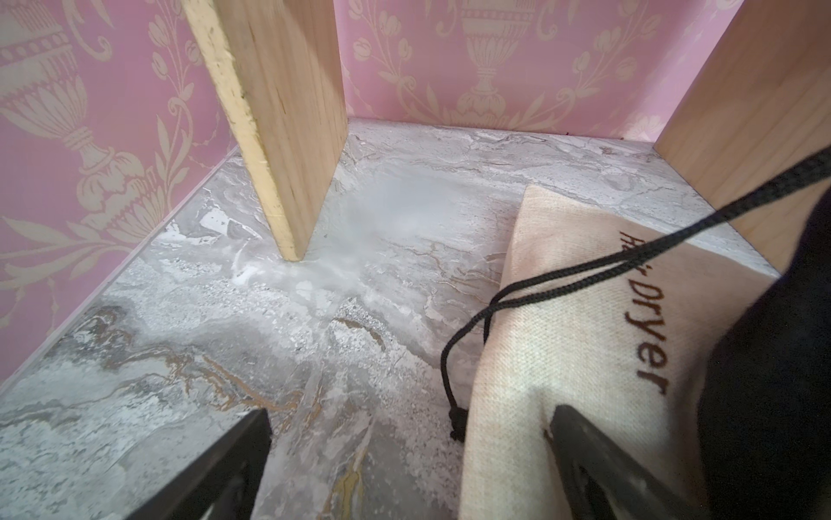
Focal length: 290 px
How far is the beige pouch seen at (607, 349) from my fingertips (meters)? 0.076 meters
